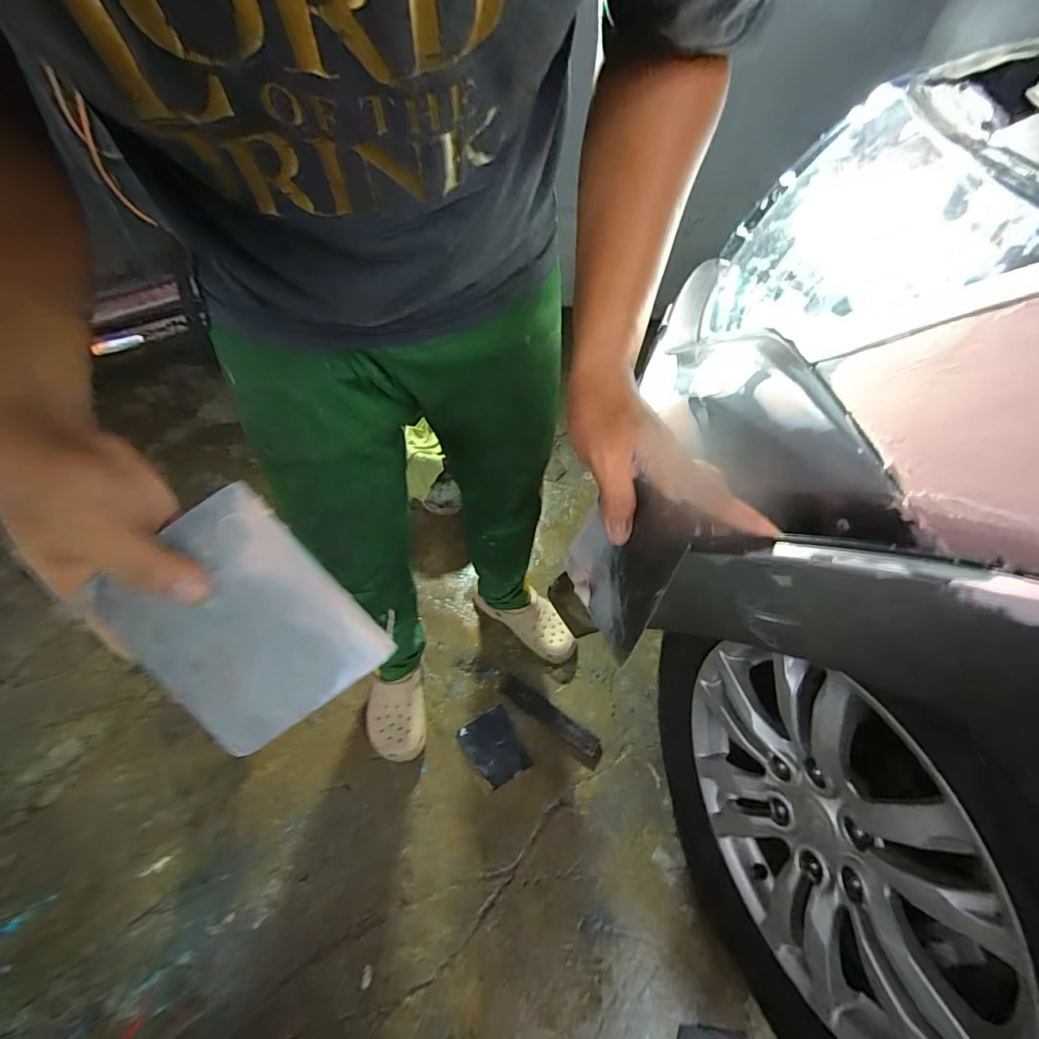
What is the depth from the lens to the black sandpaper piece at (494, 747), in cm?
96.6
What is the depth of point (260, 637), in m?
0.258
